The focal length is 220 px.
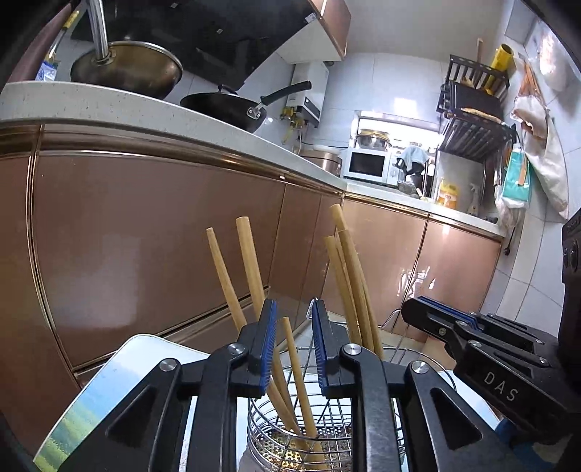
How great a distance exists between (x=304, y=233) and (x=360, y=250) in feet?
1.47

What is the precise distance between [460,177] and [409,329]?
112.0cm

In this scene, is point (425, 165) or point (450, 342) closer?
point (450, 342)

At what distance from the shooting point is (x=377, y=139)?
149.6cm

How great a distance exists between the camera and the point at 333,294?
4.025 ft

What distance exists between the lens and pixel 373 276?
1108 mm

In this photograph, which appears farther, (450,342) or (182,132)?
(182,132)

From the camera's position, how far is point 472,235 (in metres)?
0.83

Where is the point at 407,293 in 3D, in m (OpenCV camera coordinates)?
(0.576, 0.235, 1.030)

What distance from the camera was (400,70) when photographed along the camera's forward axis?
1263mm

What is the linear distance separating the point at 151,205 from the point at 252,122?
20.32 inches

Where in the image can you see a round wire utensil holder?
(327, 432)

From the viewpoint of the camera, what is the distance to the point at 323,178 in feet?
2.58

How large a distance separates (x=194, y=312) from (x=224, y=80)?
3.300 feet

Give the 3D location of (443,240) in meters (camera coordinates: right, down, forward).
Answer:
(0.718, -0.038, 0.912)

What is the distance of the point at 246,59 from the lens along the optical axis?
0.74m

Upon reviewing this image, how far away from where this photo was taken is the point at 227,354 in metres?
0.07

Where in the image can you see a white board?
(109, 392)
